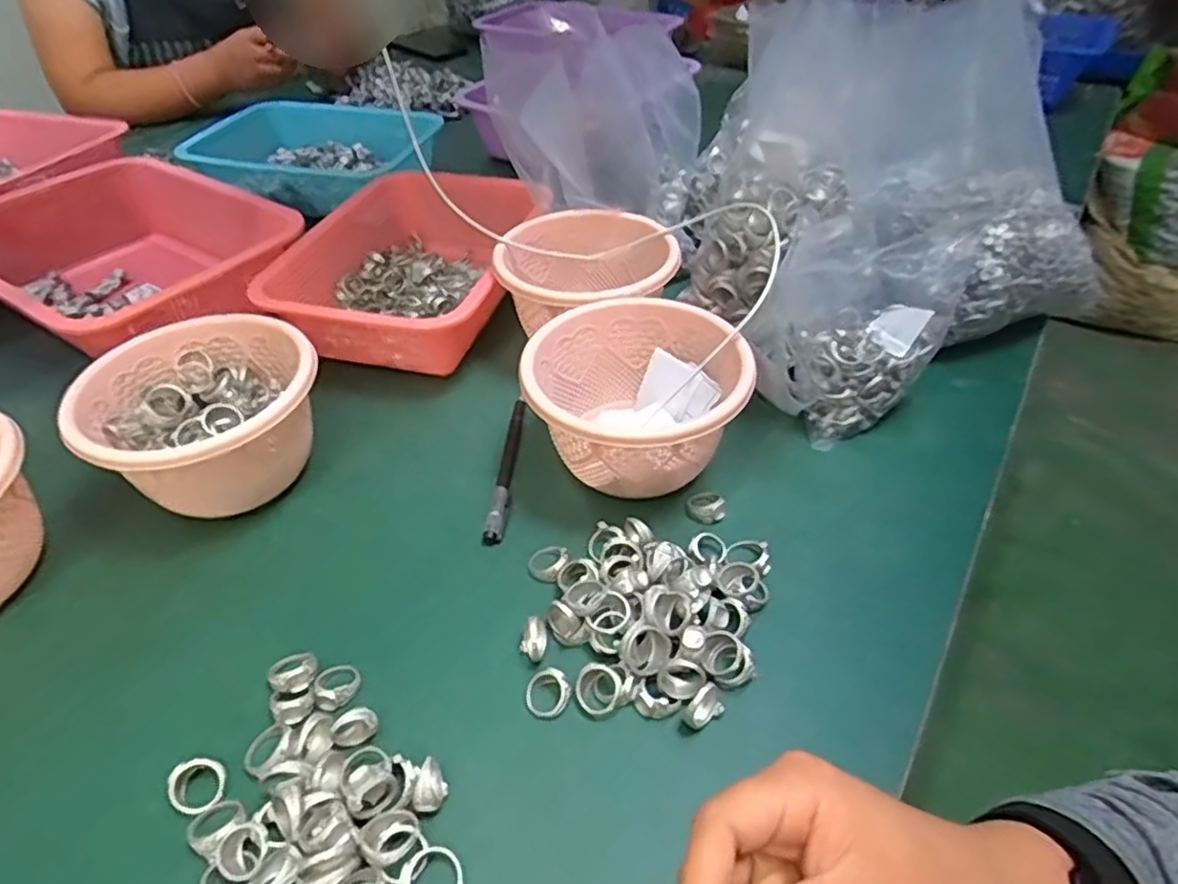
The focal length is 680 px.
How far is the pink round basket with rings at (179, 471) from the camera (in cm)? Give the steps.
Edges: (57, 416), (313, 417)
Real size: about 17.7 cm
Size in the image = sqrt((313 - 57)^2 + (417 - 416)^2) = 256 px
Depth = focal length * real size / size in the image = 680 * 17.7 / 256 = 47.0 cm
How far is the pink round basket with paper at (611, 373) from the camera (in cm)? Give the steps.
Edges: (518, 377), (756, 377)
Real size: about 16.4 cm
Size in the image = 756 - 518 = 238 px
Depth = focal length * real size / size in the image = 680 * 16.4 / 238 = 46.9 cm
